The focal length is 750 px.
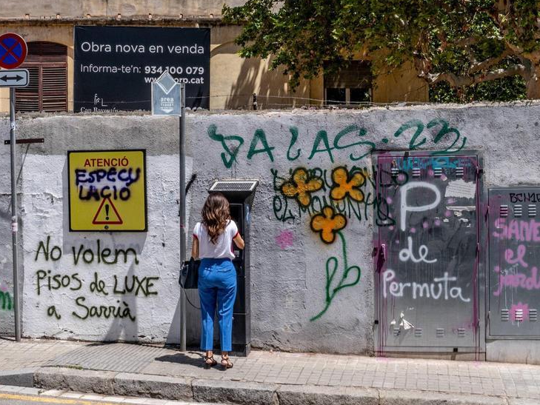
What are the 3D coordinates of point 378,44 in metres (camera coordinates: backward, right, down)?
(-17.25, 2.51, -3.66)

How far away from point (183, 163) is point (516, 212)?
3.35m

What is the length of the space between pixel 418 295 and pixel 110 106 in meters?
7.68

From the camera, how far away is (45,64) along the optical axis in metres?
22.7

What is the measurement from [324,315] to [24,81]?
13.5 ft

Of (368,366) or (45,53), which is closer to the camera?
(368,366)

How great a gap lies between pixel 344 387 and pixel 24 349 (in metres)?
3.54

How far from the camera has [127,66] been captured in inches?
508

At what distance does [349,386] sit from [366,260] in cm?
149

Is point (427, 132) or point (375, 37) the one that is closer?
point (427, 132)

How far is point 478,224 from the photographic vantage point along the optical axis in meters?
7.50

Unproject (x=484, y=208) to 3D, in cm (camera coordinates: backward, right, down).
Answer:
(-750, 211, 6)

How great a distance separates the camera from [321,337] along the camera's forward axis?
7.81m

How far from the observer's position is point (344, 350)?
777 cm

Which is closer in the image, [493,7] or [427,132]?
[427,132]

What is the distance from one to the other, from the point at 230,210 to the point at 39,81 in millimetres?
17192

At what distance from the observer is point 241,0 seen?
74.9 feet

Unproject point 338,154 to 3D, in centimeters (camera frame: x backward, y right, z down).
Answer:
(-771, 71, -50)

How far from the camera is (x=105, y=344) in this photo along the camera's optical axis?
8.14 metres

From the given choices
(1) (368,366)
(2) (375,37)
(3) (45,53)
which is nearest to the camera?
(1) (368,366)

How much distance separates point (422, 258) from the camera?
7.59 metres

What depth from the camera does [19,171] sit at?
838cm

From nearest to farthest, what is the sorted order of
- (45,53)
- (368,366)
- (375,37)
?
(368,366) → (375,37) → (45,53)
